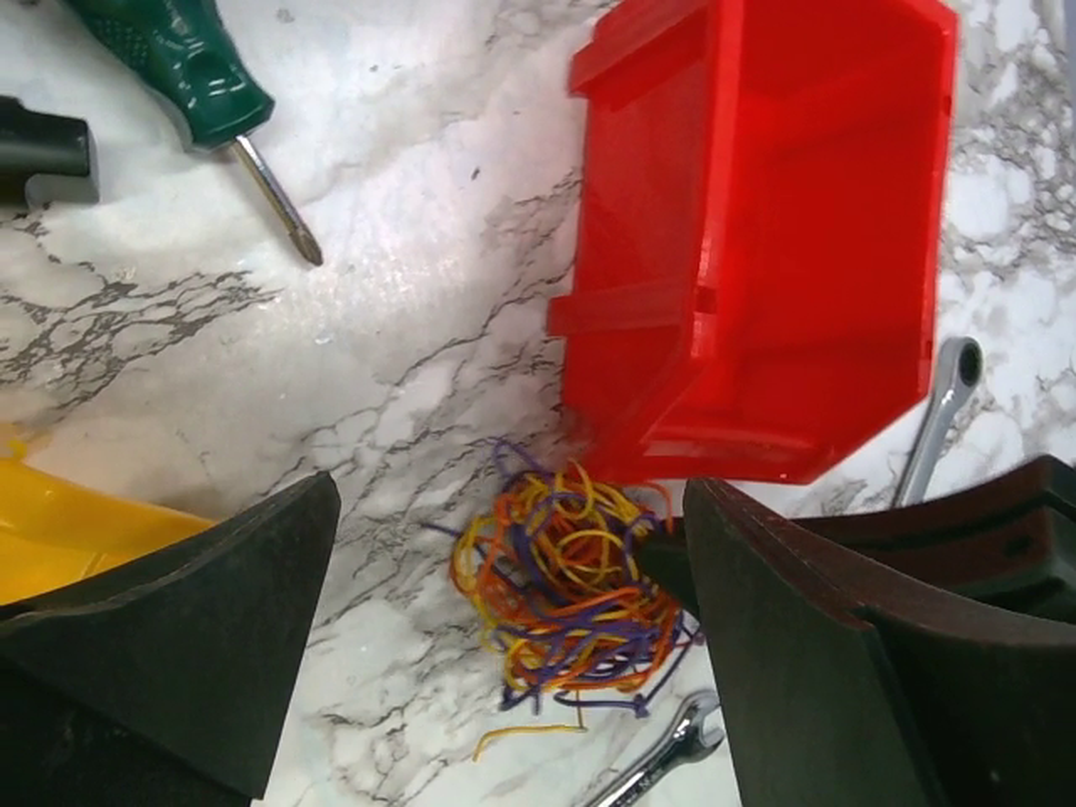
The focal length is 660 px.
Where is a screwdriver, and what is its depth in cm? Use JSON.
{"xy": [177, 46], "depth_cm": 15.4}
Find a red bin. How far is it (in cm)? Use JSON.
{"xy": [745, 320], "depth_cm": 29.2}
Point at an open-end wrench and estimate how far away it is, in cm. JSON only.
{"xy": [685, 743], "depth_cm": 28.7}
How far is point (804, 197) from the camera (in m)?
0.27
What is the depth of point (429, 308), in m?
0.22
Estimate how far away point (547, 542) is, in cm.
22.3
